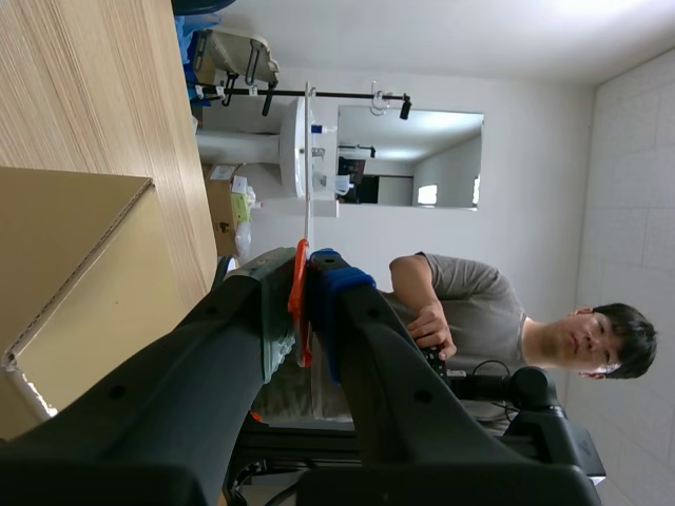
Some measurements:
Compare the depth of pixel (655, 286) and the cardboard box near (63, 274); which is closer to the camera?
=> The cardboard box near (63, 274).
